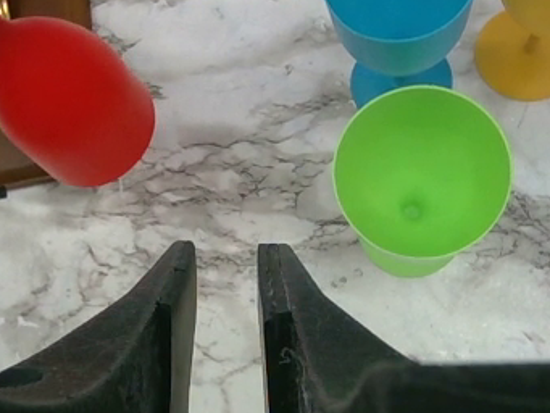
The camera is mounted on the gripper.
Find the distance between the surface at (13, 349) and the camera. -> 493 millimeters
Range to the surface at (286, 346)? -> 90 millimeters
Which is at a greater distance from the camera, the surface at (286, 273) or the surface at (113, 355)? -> the surface at (286, 273)
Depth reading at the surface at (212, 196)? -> 488 millimeters
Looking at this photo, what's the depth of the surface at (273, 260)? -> 131 millimeters
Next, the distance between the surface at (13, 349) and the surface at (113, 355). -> 459 millimeters
